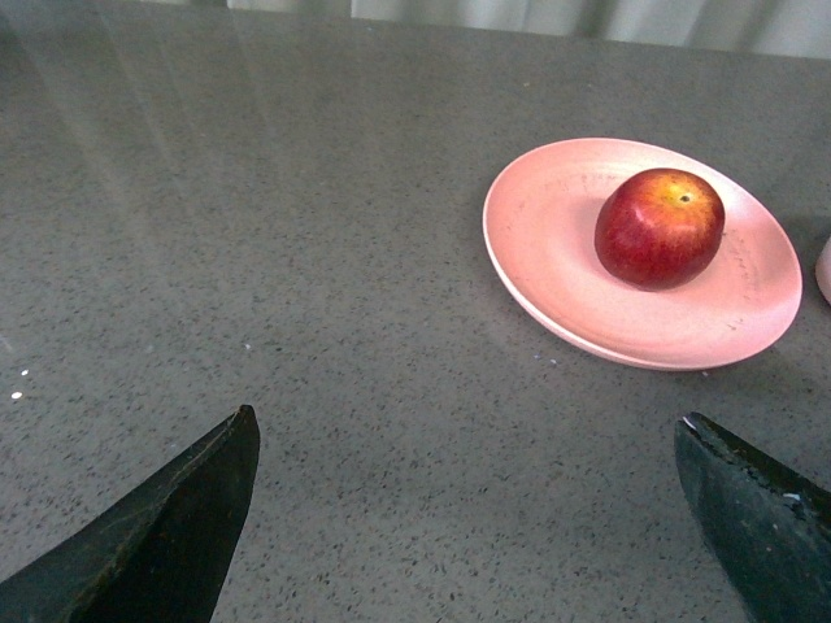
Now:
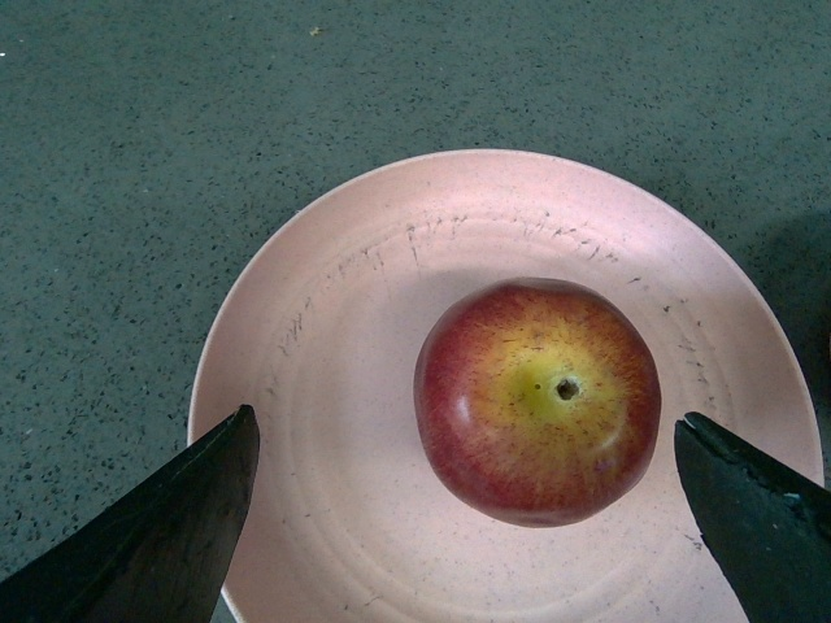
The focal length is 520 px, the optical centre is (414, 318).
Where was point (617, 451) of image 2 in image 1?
[708, 222]
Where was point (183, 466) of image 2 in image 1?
on the gripper
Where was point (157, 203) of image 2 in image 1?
[439, 144]
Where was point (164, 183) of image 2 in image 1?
[442, 137]
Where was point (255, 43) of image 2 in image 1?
[489, 84]
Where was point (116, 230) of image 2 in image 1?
[417, 151]
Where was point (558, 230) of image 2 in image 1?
hidden
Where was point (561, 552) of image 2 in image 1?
[660, 318]
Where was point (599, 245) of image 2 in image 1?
hidden
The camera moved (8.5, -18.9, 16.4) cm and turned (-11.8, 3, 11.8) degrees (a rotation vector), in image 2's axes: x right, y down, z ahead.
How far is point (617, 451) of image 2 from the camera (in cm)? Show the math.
In image 1: (708, 222)
Lens distortion: small
With the camera's turn undone = (708, 222) rotated by (11.8, -3, -11.8) degrees = (655, 50)
Shift in y = 50 - 451 = -401 px
Pixels from centre = 50 - 318 = -268 px
Depth = (focal length * move down - pixels from centre * move ahead) / shift = (520 * (-18.9) - (-268) * 16.4) / (-401) = (-9828 - (-4395.2)) / (-401) = -5432.8 / (-401) = 13.5 cm
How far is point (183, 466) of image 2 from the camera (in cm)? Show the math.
In image 1: it moves with the camera, so can't triangulate
Depth by eye ≈ 8.1 cm
